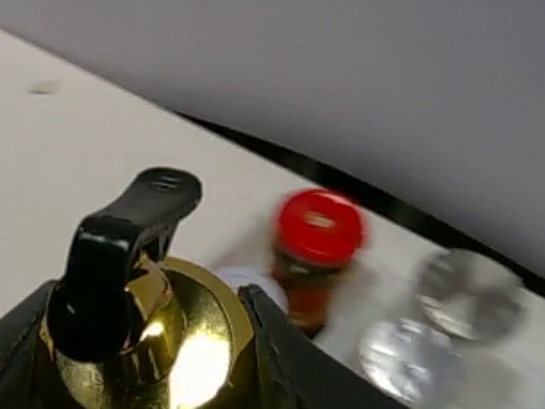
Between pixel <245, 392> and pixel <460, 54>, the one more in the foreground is pixel <245, 392>.
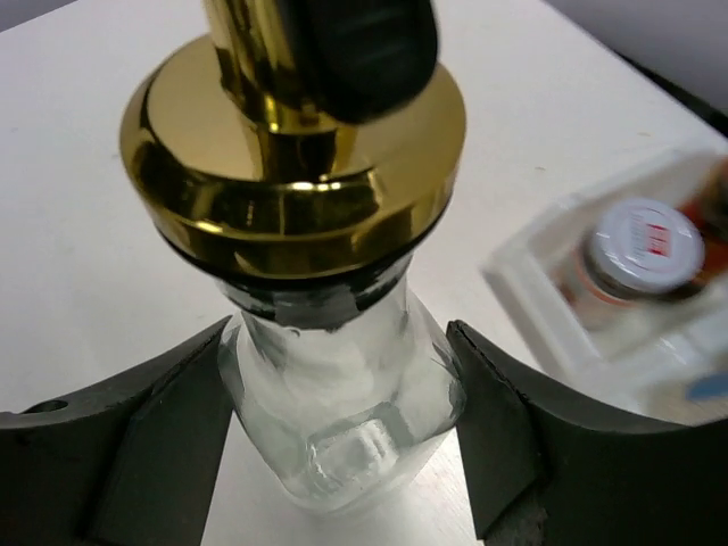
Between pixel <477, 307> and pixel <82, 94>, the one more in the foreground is pixel <477, 307>.
